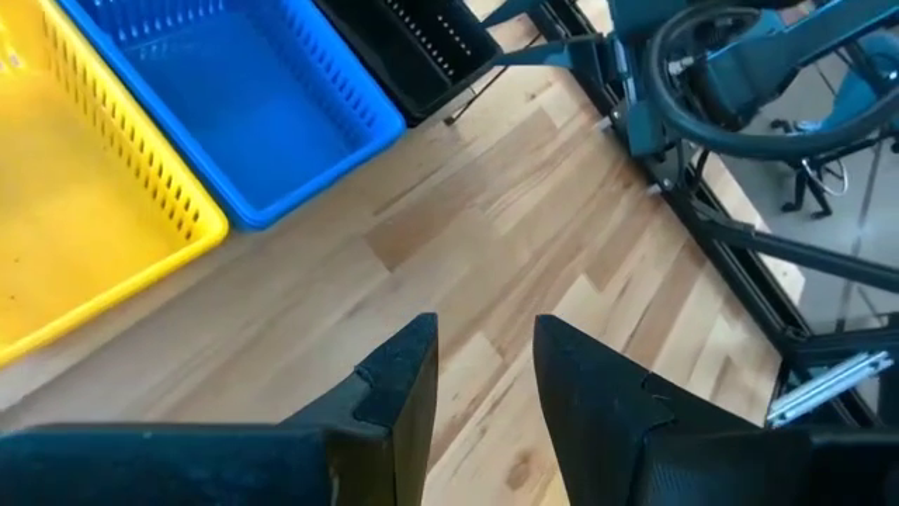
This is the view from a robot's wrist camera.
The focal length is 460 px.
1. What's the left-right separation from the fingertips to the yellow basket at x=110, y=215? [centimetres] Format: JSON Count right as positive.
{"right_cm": -20.3}
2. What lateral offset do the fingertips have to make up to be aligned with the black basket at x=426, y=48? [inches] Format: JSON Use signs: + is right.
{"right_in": -1.3}
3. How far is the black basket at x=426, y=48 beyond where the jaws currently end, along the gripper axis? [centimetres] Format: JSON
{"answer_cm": 31.7}
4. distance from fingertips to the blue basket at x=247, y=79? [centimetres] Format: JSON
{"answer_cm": 29.4}
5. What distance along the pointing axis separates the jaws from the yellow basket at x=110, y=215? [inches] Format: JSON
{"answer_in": 5.8}
